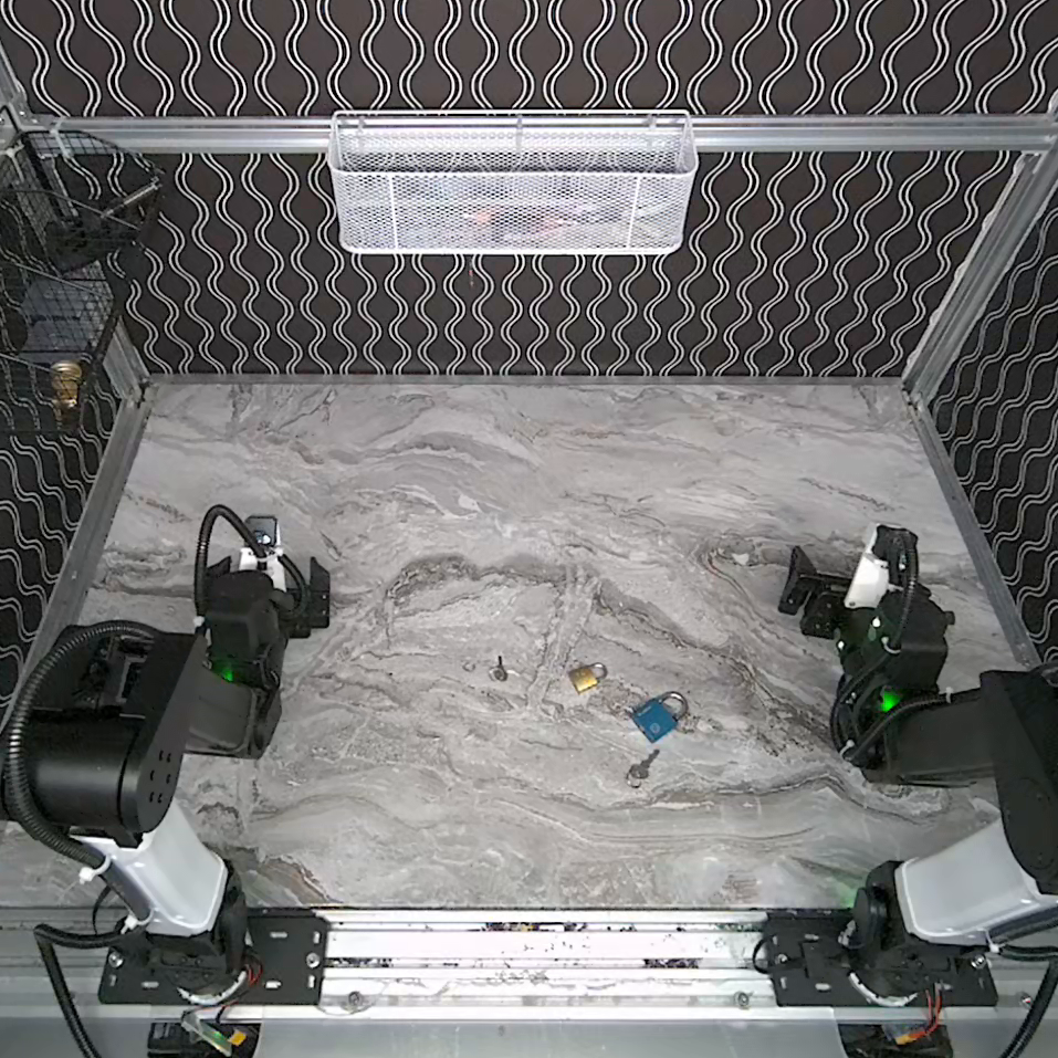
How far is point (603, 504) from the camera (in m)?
1.084
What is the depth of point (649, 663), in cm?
94.7
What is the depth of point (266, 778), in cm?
86.6
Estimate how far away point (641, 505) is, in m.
1.087
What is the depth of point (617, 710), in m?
0.913
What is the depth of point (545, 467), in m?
1.126
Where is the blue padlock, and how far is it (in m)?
(660, 718), 0.899 m
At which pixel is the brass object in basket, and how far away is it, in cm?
(64, 373), 82.2 cm
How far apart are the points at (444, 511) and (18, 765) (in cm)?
66.1
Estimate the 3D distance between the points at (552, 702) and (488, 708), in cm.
7.1
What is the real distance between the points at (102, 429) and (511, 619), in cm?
66.4
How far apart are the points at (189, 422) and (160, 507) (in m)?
0.152
